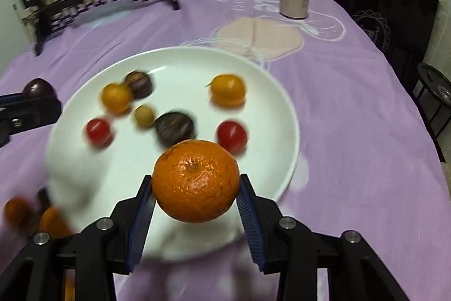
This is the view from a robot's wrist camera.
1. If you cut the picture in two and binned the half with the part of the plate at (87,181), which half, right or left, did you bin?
left
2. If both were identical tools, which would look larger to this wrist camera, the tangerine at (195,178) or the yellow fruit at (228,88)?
the tangerine
